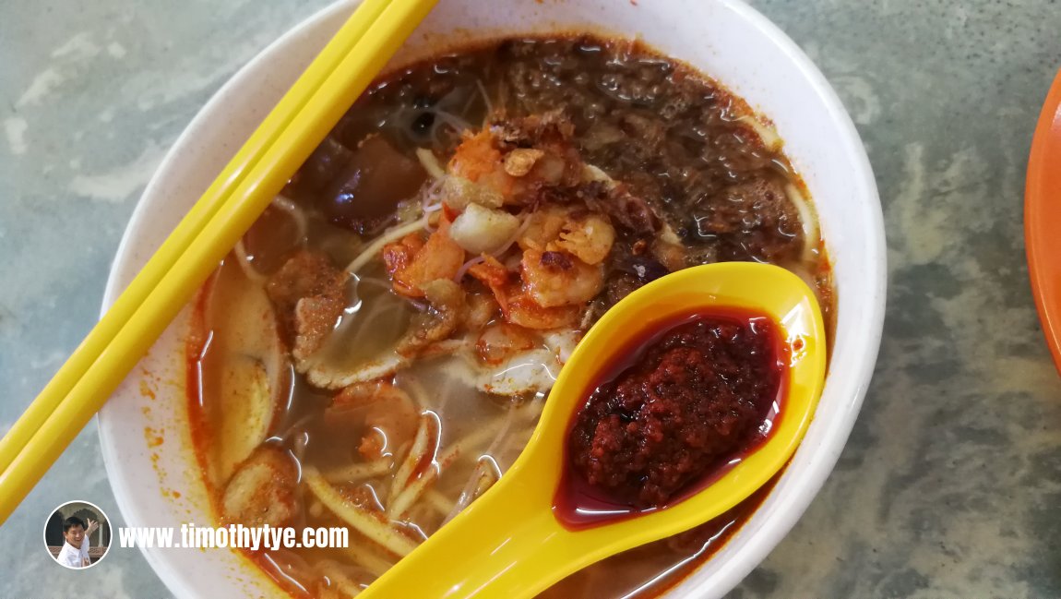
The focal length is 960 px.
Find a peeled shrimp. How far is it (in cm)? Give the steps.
Pixel: (559, 279)
Edge pixels: (522, 271), (602, 287)
Apparent size = √((602 − 522)² + (287 − 271)²) = 82 px
Real size ≈ 1.8 cm
Depth = focal length × real size / apparent size = 960 × 1.8 / 82 = 21.1 cm
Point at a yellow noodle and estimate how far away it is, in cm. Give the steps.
Pixel: (356, 515)
Edge pixels: (303, 474), (409, 552)
Apparent size = √((409 − 303)² + (552 − 474)²) = 132 px
Real size ≈ 2.9 cm
Depth = focal length × real size / apparent size = 960 × 2.9 / 132 = 21.1 cm
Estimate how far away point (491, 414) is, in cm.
21.6
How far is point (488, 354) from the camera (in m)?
0.219
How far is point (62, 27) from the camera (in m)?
0.279
